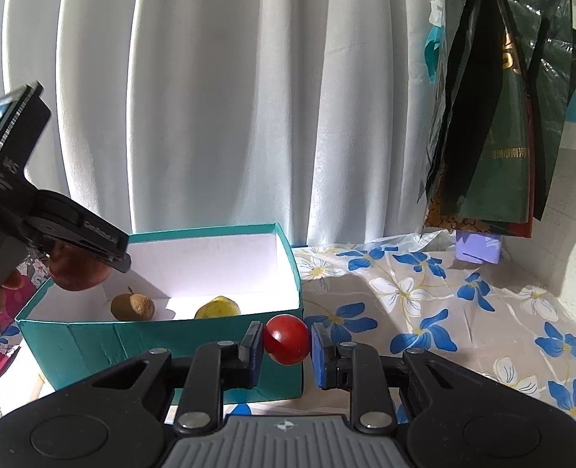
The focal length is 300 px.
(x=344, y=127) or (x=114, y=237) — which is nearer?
(x=114, y=237)

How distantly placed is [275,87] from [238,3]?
0.175m

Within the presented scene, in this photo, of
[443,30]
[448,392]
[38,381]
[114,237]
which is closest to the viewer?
[448,392]

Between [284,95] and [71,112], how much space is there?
1.276 ft

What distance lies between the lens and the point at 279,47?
0.456 metres

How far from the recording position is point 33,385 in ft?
0.797

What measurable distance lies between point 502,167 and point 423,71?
27.6cm

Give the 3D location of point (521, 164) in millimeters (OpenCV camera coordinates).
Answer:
(260, -84, 266)

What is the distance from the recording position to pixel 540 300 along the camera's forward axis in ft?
1.245

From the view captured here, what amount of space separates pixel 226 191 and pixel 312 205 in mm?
162

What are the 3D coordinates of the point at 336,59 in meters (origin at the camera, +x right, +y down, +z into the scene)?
(0.084, -0.301, 0.467)

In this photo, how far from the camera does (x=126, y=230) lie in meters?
0.546

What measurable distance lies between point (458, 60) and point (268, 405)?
41.6cm

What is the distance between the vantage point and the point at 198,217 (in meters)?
0.567

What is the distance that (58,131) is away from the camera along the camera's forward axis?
0.481 metres

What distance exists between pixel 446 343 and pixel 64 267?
41.0cm

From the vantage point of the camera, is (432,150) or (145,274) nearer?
(432,150)

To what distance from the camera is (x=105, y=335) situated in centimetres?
21.5

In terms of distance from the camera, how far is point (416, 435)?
0.153 ft

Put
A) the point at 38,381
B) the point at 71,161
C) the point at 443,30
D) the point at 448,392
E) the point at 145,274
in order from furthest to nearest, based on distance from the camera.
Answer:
the point at 71,161 > the point at 145,274 > the point at 443,30 > the point at 38,381 > the point at 448,392

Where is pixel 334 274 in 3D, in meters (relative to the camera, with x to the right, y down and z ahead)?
(0.075, 0.066, 0.496)

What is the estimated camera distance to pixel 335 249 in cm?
58.5

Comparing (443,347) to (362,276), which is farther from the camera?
(362,276)
